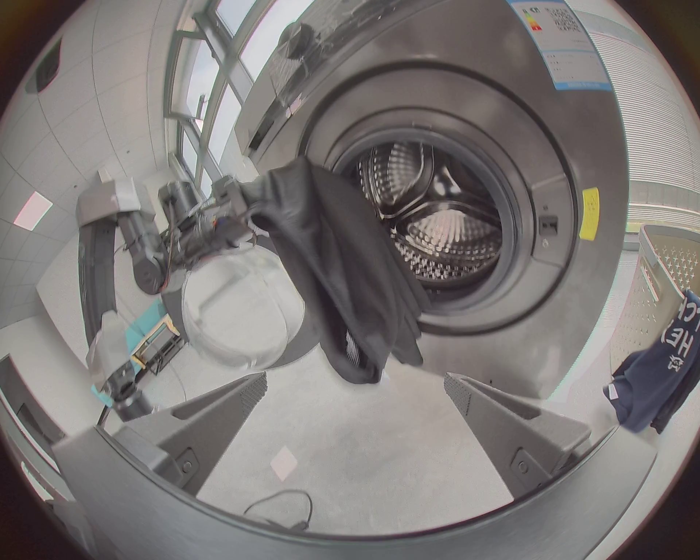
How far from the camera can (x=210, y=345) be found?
382mm

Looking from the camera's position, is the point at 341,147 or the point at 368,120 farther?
the point at 341,147

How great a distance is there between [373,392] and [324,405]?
0.19m

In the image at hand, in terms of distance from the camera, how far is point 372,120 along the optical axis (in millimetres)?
190

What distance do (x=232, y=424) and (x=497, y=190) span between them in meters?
0.28

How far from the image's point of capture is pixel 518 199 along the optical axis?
150 mm

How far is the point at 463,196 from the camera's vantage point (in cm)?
41.3

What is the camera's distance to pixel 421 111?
0.499 ft

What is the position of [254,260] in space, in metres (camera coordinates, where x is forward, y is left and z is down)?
(0.361, 0.197, -0.038)

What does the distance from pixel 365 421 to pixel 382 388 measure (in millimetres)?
118

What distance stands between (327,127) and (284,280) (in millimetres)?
294

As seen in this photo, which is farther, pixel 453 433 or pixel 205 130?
pixel 205 130

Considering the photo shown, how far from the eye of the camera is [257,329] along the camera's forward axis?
401 millimetres

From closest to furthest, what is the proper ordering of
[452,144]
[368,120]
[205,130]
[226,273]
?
1. [452,144]
2. [368,120]
3. [226,273]
4. [205,130]

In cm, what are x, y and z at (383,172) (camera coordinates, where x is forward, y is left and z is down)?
(52.7, -10.0, -32.4)

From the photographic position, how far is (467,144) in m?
0.15

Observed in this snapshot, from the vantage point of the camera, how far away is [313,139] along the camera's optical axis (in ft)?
0.82

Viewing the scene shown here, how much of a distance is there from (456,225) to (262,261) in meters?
0.51

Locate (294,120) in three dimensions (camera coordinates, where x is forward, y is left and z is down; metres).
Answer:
(0.232, 0.086, -0.244)

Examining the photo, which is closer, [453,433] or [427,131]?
[427,131]

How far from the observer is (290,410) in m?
0.62

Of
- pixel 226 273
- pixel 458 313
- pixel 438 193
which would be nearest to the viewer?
pixel 458 313

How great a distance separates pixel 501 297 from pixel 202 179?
392.3 centimetres
